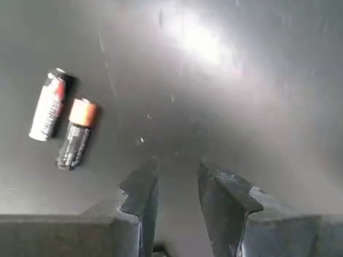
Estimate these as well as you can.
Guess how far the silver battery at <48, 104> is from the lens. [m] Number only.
0.161

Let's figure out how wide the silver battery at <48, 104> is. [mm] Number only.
16

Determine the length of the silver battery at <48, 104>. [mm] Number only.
48

